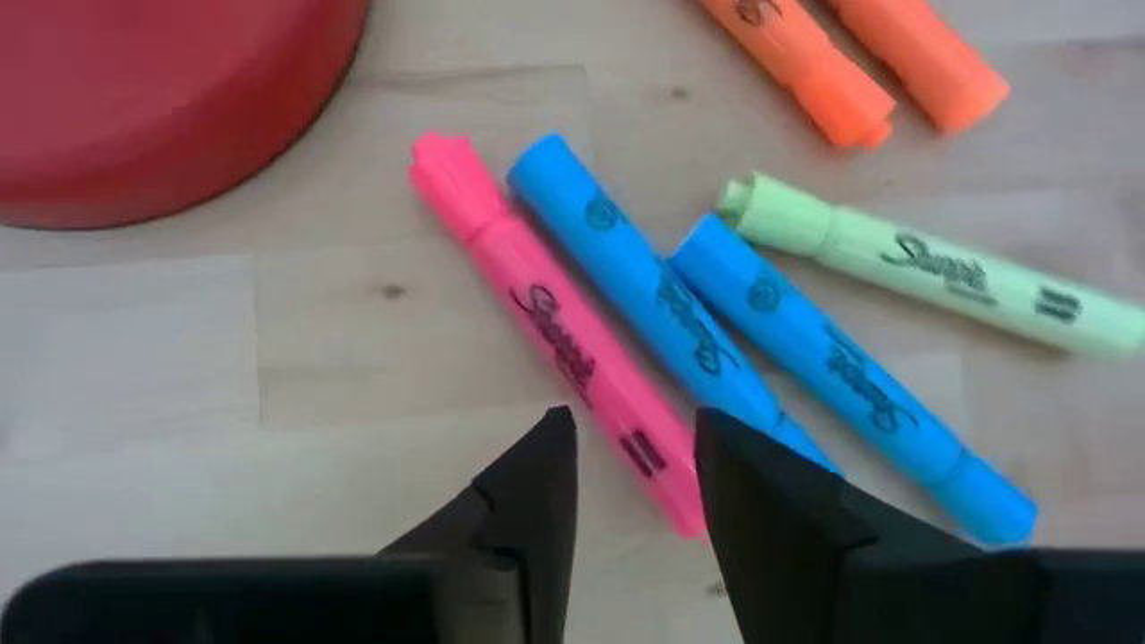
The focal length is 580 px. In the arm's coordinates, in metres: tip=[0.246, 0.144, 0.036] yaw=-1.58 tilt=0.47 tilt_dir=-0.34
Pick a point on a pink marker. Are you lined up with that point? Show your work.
Pink marker: at (559, 321)
Where the gripper would land: (593, 418)
Offset right in the image ≈ -0.009 m
Offset up in the image ≈ 0.025 m
Image right, in the arm's axes = (cos(yaw), sin(yaw)) = (cos(-1.58), sin(-1.58)) = (-0.009, -1.000)
Image up, in the arm's axes = (-sin(yaw), cos(yaw)) = (1.000, -0.009)
Move = offset right × image right + offset up × image up = -0.009 × (-0.009, -1.000) + 0.025 × (1.000, -0.009) = (0.025, 0.009) m
New position = tip + move = (0.246, 0.144) + (0.025, 0.009) = (0.271, 0.153) m
Length of the move = √(0.025² + 0.009²) = 0.027 m
Lined up (within 0.02 m)? 0.027 ≥ 0.02, so no
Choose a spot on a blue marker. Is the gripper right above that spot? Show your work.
Blue marker: at (734, 278)
Where the gripper would land: (593, 418)
Offset right in the image ≈ 0.038 m
Offset up in the image ≈ 0.037 m
Image right, in the arm's axes = (cos(yaw), sin(yaw)) = (cos(-1.58), sin(-1.58)) = (-0.009, -1.000)
Image up, in the arm's axes = (-sin(yaw), cos(yaw)) = (1.000, -0.009)
Move = offset right × image right + offset up × image up = 0.038 × (-0.009, -1.000) + 0.037 × (1.000, -0.009) = (0.037, -0.038) m
New position = tip + move = (0.246, 0.144) + (0.037, -0.038) = (0.283, 0.106) m
Length of the move = √(0.037² + (-0.038)²) = 0.053 m
Lined up (within 0.02 m)? 0.053 ≥ 0.02, so no
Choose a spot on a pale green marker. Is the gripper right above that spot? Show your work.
Pale green marker: at (1043, 306)
Where the gripper would land: (593, 418)
Offset right in the image ≈ 0.131 m
Offset up in the image ≈ 0.031 m
Image right, in the arm's axes = (cos(yaw), sin(yaw)) = (cos(-1.58), sin(-1.58)) = (-0.009, -1.000)
Image up, in the arm's axes = (-sin(yaw), cos(yaw)) = (1.000, -0.009)
Move = offset right × image right + offset up × image up = 0.131 × (-0.009, -1.000) + 0.031 × (1.000, -0.009) = (0.030, -0.131) m
New position = tip + move = (0.246, 0.144) + (0.030, -0.131) = (0.276, 0.013) m
Length of the move = √(0.030² + (-0.131)²) = 0.134 m
Lined up (within 0.02 m)? 0.134 ≥ 0.02, so no
